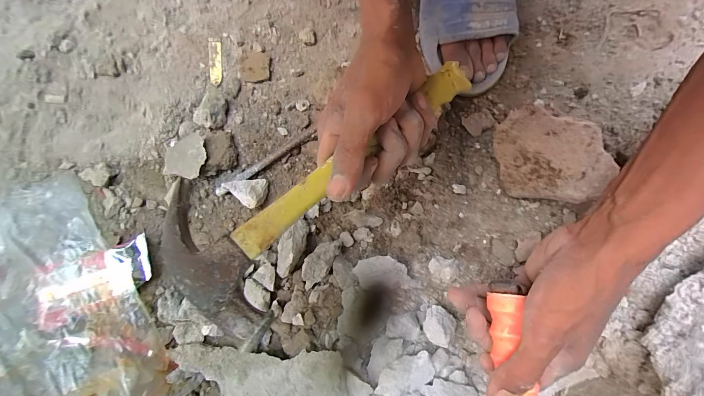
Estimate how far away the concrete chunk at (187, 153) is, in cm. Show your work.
Opposite edges: (190, 133), (190, 179)
Real size parallel to the image plane ≈ 5.2 cm
Size in the image = 179 - 133 = 46 px
Focal length ≈ 310 px
Depth = focal length · real size / size in the image = 310 · 5.2 / 46 = 35.0 cm
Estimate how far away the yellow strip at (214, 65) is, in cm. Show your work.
Opposite edges: (213, 38), (216, 86)
Real size parallel to the image plane ≈ 5.9 cm
Size in the image = √((216 - 213)² + (86 - 38)²) = 48 px
Depth = focal length · real size / size in the image = 310 · 5.9 / 48 = 38.1 cm
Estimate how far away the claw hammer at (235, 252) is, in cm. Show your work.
Opposite edges: (457, 61), (229, 338)
Real size parallel to the image plane ≈ 26.8 cm
Size in the image = √((457 - 229)² + (338 - 61)²) = 359 px
Depth = focal length · real size / size in the image = 310 · 26.8 / 359 = 23.1 cm
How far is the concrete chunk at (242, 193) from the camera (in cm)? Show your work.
Opposite edges: (221, 186), (268, 182)
Real size parallel to the image plane ≈ 5.3 cm
Size in the image = √((268 - 221)² + (186 - 182)²) = 47 px
Depth = focal length · real size / size in the image = 310 · 5.3 / 47 = 35.0 cm
